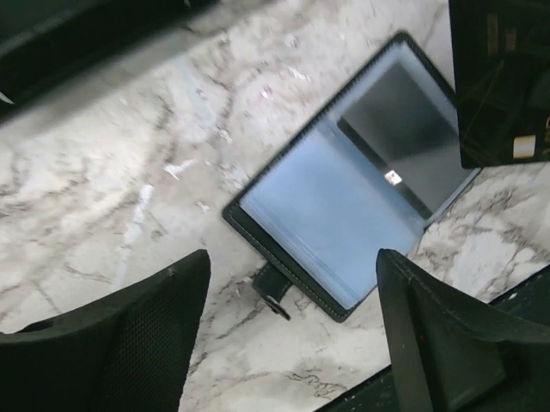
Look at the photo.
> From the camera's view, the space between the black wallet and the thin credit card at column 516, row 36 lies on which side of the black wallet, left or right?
Right.
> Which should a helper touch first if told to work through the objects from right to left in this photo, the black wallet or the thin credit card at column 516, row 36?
The thin credit card.
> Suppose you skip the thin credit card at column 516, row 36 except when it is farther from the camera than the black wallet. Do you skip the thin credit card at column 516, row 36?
Yes.
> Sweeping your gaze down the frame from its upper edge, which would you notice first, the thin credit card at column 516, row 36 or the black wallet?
The thin credit card.
